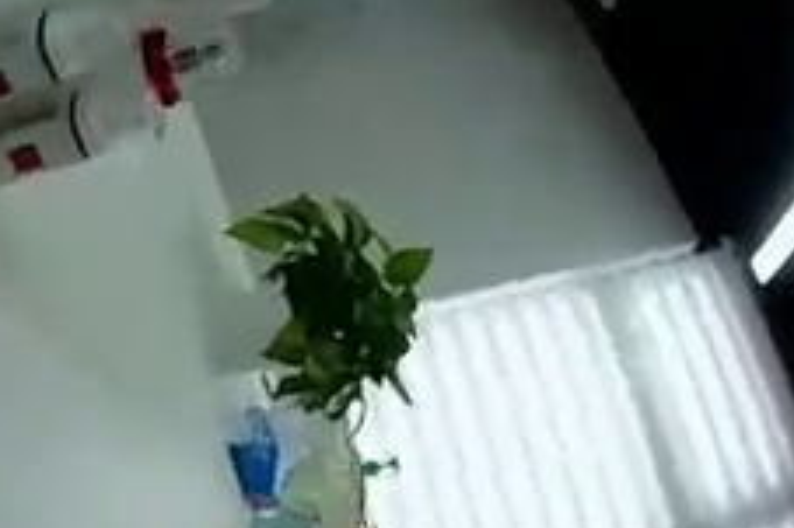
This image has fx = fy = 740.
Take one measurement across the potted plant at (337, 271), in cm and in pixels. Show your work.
Real size ~ 32.6 cm
Edges: (319, 202), (367, 384)
Size in pixels = sqrt((367 - 319)**2 + (384 - 202)**2) = 188 px
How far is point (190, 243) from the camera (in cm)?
113.7
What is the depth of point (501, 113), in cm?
309.3
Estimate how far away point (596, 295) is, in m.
2.78
